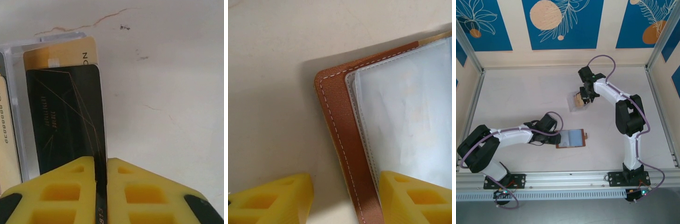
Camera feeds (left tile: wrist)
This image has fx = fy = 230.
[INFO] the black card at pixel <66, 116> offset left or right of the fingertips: 1.5 cm left.
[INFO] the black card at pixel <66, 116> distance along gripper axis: 1.2 cm.
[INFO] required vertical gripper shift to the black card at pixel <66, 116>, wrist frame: 1.8 cm up.
